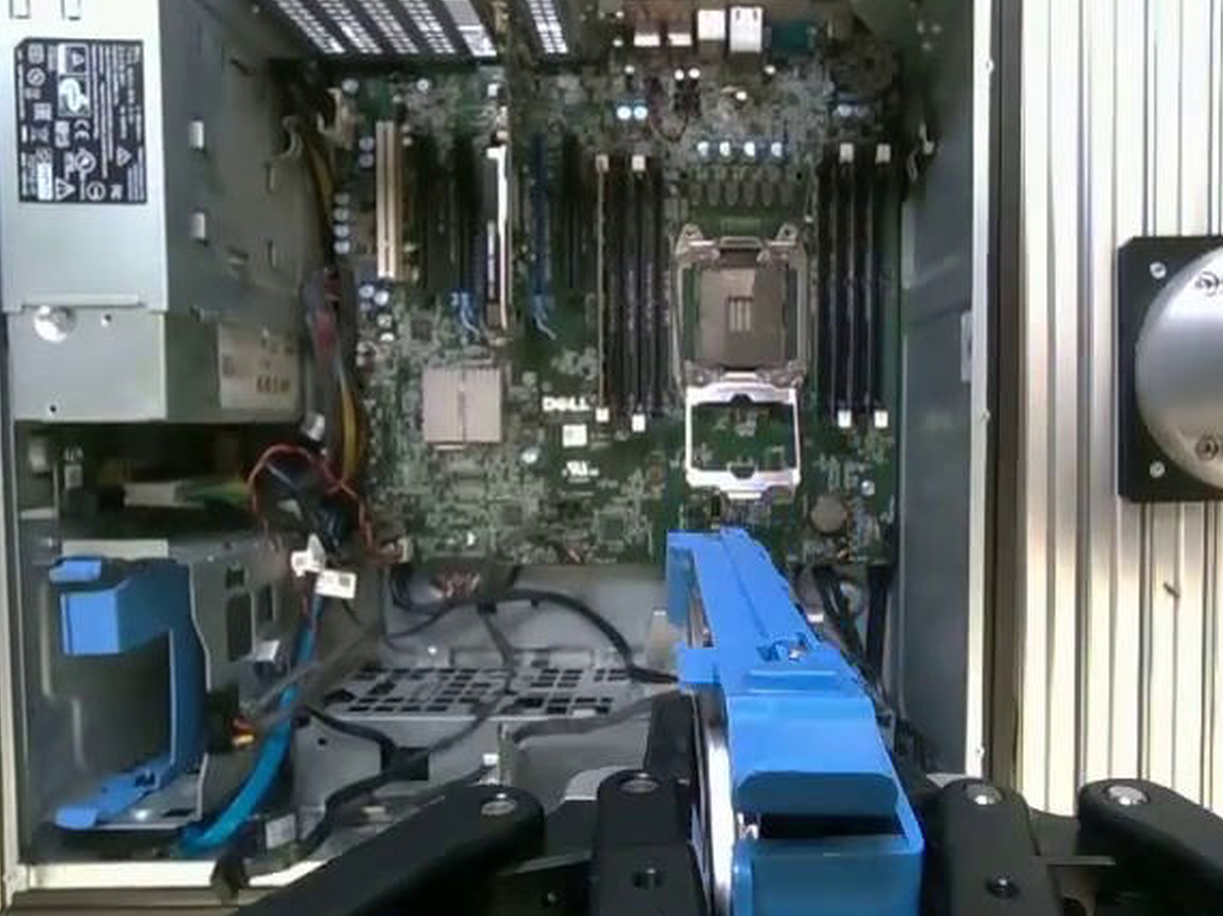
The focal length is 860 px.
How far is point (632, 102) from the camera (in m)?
0.482
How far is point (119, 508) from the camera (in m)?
0.387
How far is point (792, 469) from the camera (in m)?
0.467
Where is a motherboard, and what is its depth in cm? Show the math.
Pixel: (645, 310)
Edge pixels: (357, 299), (897, 299)
Size in the image = 897 - 357 = 540 px
True size ≈ 30.9 cm
Distance = focal length × true size / size in the image = 860 × 30.9 / 540 = 49.2 cm
